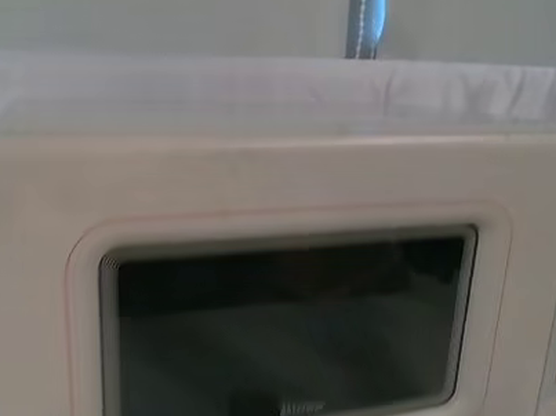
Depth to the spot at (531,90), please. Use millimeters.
About 794 mm.
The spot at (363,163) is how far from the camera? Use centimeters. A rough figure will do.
The spot at (363,163) sits about 30 cm away.
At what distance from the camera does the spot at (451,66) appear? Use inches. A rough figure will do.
Roughly 29 in.
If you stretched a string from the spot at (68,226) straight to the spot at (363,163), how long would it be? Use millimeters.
My estimate is 155 mm.
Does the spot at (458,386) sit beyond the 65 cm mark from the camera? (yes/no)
no
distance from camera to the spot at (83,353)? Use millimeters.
259 mm from the camera.
